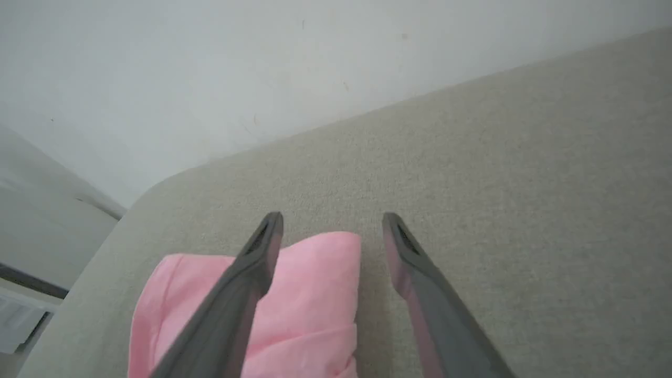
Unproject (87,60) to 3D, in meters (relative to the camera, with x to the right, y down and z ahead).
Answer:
(-0.527, -0.274, 0.530)

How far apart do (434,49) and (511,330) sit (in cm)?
42.2

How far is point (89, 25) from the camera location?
1.558 feet

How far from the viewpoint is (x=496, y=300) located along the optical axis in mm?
172

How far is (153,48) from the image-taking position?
0.494m

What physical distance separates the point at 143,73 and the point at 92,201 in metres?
0.706

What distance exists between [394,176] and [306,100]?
12.27 inches

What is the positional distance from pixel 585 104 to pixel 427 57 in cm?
24.4

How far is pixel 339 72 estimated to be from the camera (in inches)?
18.77

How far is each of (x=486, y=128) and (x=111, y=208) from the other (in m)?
1.224

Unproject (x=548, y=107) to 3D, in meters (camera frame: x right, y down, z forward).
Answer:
(0.239, -0.089, 0.280)

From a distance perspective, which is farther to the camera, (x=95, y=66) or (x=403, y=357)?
(x=95, y=66)

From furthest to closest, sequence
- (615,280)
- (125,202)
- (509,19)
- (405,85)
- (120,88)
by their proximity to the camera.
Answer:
(125,202) > (120,88) > (405,85) > (509,19) > (615,280)

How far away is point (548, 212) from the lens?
0.659 feet

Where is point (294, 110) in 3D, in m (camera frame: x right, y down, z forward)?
(-0.084, -0.164, 0.551)

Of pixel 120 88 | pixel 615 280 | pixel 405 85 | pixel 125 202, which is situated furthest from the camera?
pixel 125 202

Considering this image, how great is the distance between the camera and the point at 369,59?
45.4cm

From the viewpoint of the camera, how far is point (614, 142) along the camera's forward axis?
0.222 metres

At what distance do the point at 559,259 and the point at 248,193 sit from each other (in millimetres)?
363

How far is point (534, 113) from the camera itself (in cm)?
28.3

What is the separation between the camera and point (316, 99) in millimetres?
525

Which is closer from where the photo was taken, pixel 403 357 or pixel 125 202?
pixel 403 357

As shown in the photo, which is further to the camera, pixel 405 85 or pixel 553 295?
pixel 405 85
